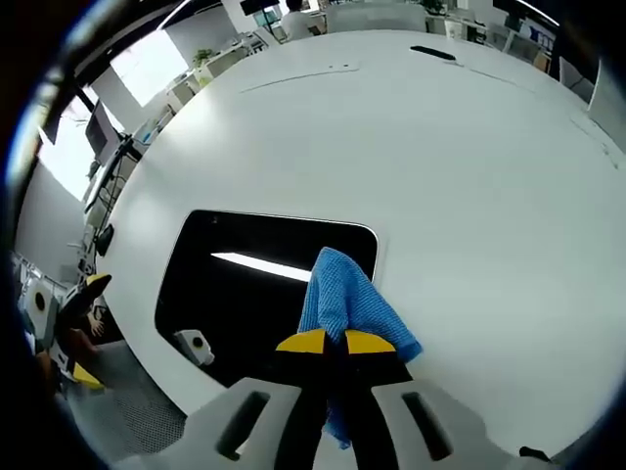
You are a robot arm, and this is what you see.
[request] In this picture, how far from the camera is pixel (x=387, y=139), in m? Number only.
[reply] 0.193
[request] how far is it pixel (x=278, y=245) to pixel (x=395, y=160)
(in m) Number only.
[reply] 0.133
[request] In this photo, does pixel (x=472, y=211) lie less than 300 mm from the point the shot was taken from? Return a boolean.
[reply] true
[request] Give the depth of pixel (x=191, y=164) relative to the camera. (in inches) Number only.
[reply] 11.3
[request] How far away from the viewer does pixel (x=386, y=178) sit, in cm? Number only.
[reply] 17.2
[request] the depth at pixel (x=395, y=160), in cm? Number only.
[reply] 17.9
